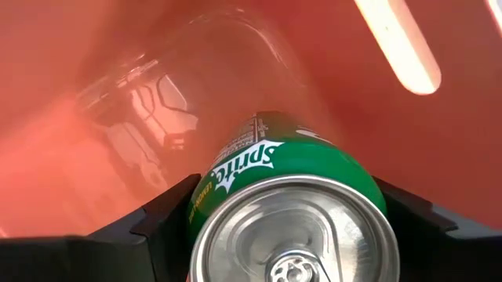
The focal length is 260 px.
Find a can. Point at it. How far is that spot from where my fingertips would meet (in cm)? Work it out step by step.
Where the fingertips would meet: pixel (281, 184), depth ≈ 10.9 cm
Can: pixel (288, 224), depth ≈ 6.6 cm
Forward = object depth - fingertip depth = 6.6 - 10.9 = -4.3 cm
Right of the fingertips ≈ -0.2 cm
Down from the fingertips ≈ 0.3 cm
Straight-line distance = √(forward² + right² + down²) = √((-4.3)² + (-0.2)² + 0.3²) = 4.3 cm
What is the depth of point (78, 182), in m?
0.176
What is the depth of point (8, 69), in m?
0.136
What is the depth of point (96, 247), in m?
0.045
